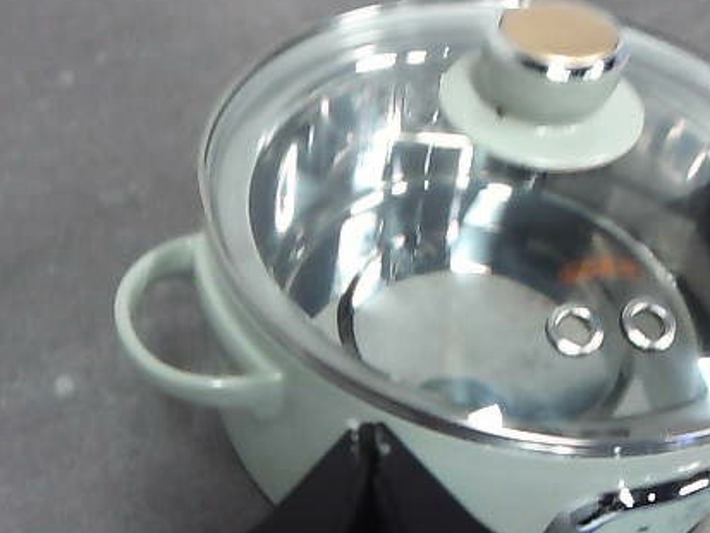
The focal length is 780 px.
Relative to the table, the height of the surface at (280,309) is 14.0 cm.
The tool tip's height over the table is 20.8 cm.
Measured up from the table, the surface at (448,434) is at 13.5 cm.
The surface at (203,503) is 0.0 cm above the table.
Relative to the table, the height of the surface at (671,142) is 12.9 cm.
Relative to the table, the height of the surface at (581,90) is 18.8 cm.
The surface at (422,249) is 6.3 cm above the table.
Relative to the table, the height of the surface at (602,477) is 12.6 cm.
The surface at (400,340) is 5.5 cm above the table.
